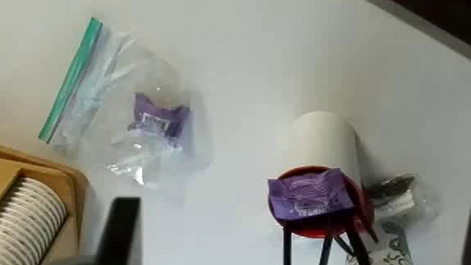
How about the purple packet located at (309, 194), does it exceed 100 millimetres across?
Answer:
no
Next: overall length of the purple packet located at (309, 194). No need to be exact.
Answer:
around 70 millimetres
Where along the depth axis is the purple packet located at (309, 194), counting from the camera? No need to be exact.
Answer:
Its depth is about 548 millimetres.
